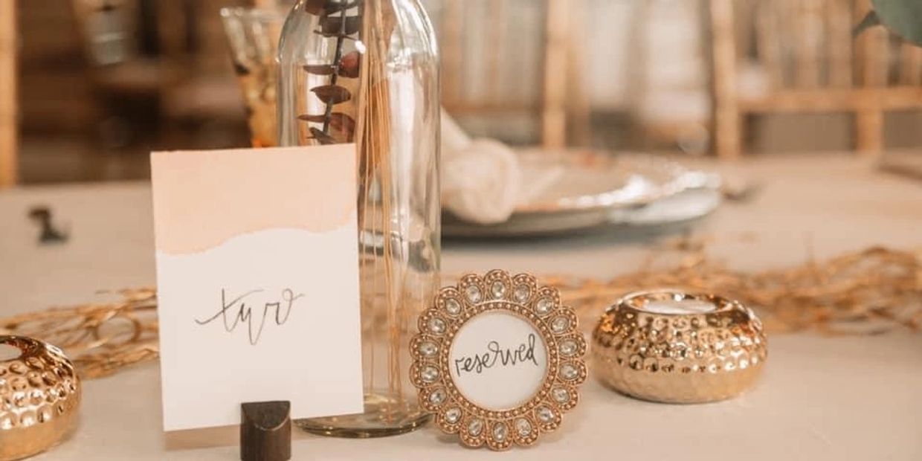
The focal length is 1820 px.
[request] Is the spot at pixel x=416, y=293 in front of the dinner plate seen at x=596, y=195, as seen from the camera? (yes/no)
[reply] yes
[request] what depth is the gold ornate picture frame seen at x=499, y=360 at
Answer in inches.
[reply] 37.2in
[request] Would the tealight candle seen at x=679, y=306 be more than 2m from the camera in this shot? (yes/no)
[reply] no
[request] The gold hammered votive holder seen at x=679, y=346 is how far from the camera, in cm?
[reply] 99.7cm
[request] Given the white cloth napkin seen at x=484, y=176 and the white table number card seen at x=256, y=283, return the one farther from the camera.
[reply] the white cloth napkin
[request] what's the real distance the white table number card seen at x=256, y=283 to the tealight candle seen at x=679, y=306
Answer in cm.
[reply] 26.3cm
